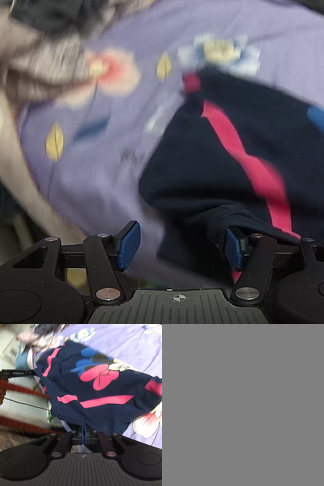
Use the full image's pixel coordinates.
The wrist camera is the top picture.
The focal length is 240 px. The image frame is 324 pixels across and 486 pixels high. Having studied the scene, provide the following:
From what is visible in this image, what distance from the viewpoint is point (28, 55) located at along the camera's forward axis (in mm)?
322

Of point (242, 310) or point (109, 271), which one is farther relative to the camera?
point (109, 271)

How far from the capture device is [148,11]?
52.2 cm

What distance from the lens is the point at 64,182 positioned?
0.297 metres

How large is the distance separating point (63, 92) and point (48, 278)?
35.4 cm

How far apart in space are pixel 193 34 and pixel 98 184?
1.188 ft

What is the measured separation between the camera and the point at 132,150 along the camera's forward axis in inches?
11.45

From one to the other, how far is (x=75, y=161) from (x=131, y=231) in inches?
7.82

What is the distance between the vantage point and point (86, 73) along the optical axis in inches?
14.94

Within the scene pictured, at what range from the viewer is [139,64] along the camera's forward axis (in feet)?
1.300

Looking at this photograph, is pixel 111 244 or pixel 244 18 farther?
pixel 244 18

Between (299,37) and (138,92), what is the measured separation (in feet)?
1.263

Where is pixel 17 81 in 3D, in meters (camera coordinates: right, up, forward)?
(-0.250, 0.138, 0.334)

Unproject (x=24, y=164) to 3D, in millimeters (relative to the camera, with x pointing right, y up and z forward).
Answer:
(-219, -2, 331)

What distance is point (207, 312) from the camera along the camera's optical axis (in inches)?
2.05

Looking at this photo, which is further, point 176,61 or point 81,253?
point 176,61

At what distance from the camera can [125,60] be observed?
1.337 ft
